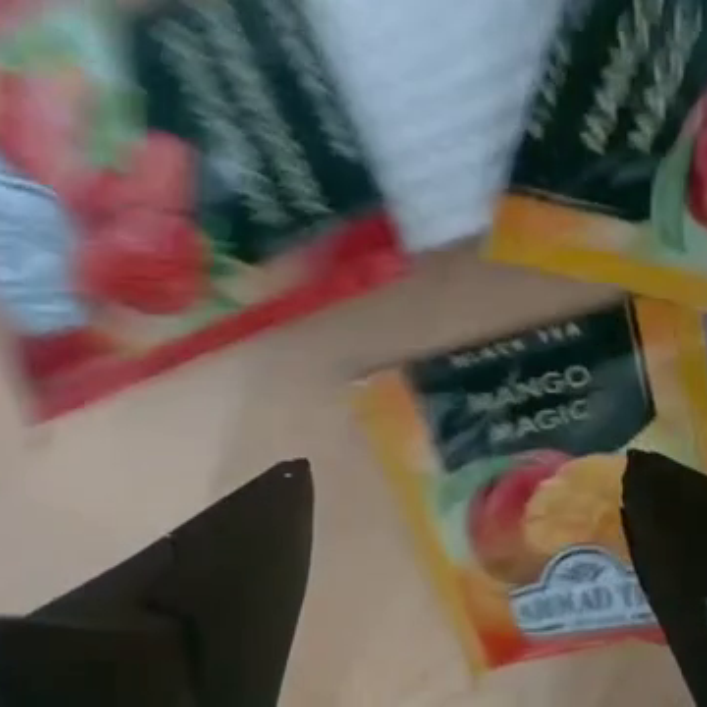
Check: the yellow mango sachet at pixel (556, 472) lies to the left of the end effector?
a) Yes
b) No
b
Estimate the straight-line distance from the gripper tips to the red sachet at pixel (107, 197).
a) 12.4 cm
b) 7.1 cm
b
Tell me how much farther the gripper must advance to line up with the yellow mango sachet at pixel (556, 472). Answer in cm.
0.9 cm
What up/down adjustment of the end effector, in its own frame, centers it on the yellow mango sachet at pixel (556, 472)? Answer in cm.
0.5 cm down
